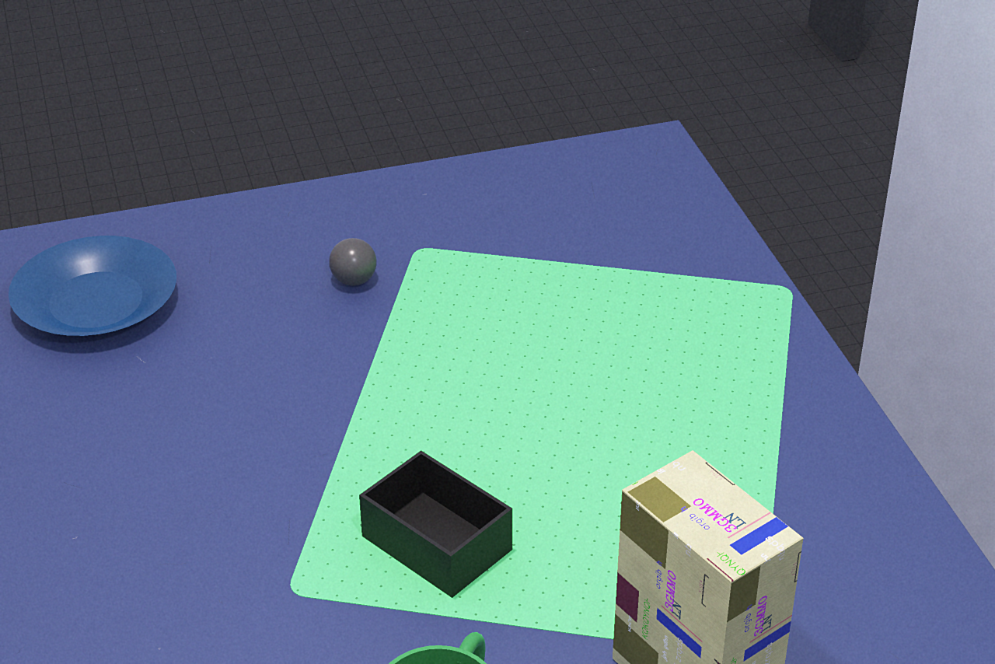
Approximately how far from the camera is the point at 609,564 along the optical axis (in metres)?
1.338

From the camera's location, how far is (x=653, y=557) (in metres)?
1.163

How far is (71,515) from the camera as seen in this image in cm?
138.1

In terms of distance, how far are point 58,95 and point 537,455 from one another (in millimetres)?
1934

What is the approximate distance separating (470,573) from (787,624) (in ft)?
0.835

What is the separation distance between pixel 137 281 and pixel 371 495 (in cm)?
38.9

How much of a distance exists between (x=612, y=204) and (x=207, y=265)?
38.8cm

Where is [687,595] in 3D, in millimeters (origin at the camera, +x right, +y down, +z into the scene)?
(122, 170, 1147)

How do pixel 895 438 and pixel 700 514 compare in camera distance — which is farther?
pixel 895 438

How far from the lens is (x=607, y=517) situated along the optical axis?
1377 millimetres

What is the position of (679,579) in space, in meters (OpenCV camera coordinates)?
(0.117, 0.159, 1.147)

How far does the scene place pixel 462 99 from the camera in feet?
10.176

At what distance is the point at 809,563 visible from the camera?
133.9 centimetres

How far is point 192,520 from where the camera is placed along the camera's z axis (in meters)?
1.376

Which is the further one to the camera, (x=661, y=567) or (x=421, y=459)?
(x=421, y=459)

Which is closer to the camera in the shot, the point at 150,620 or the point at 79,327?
the point at 150,620

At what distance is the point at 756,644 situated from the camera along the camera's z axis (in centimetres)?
116.2
